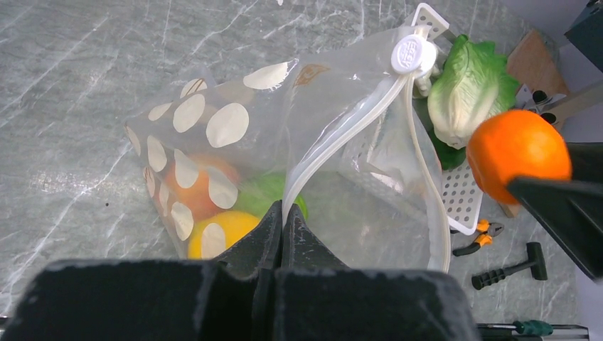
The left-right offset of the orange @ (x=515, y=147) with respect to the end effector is 160 millimetres to the right.
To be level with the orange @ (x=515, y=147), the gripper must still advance 73 millimetres.
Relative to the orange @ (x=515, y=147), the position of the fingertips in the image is lower.
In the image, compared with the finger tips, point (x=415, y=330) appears lower.
